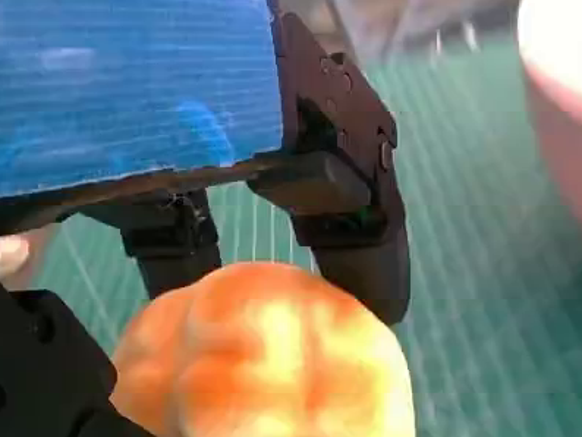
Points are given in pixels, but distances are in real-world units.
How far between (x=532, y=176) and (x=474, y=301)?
10.0 centimetres

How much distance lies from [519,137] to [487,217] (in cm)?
8.0

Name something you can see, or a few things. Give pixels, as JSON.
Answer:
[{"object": "bun", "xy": [266, 408]}]

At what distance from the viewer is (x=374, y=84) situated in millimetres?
442

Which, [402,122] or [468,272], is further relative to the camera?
[402,122]

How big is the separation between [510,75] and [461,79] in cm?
3.3

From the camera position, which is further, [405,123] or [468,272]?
[405,123]

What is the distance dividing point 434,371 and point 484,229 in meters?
0.093

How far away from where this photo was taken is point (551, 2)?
237 mm

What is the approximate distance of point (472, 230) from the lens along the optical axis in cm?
29.4

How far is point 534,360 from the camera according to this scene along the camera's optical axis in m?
0.228

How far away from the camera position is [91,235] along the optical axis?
34.9cm

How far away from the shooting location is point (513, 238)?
0.936 ft

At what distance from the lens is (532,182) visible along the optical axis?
12.46 inches

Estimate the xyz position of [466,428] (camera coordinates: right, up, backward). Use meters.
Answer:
(0.065, -0.077, -0.209)

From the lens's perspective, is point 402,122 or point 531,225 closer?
point 531,225

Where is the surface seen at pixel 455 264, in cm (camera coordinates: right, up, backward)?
(7.9, -2.2, -27.8)

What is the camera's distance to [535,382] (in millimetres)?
220
